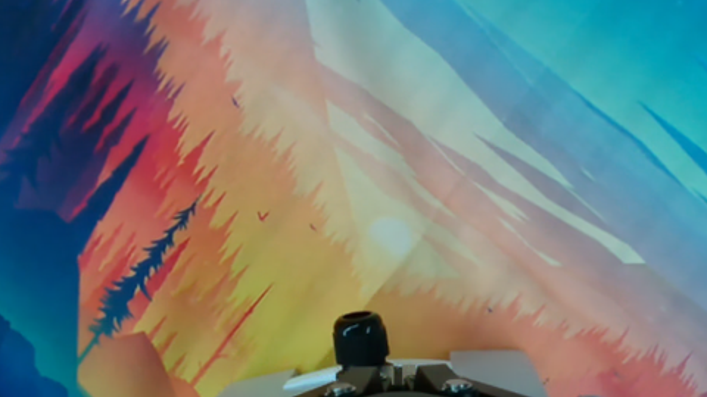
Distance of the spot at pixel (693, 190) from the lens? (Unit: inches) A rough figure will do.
Approximately 13 in.

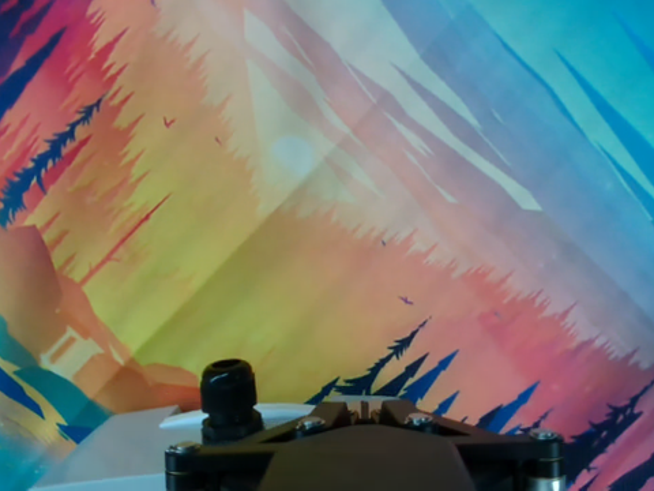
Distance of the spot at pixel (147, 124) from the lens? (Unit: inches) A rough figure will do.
Approximately 13 in.

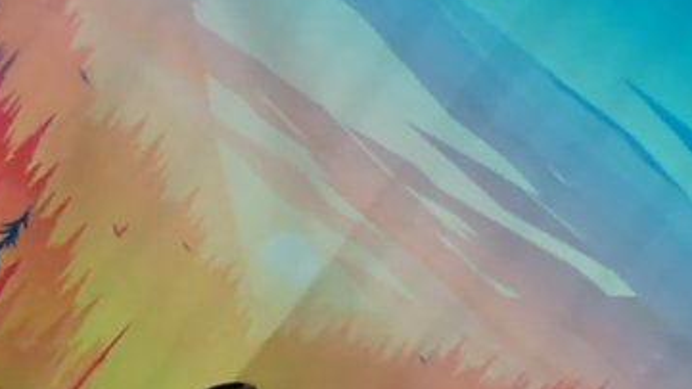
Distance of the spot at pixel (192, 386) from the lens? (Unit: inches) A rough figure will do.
Approximately 14 in.

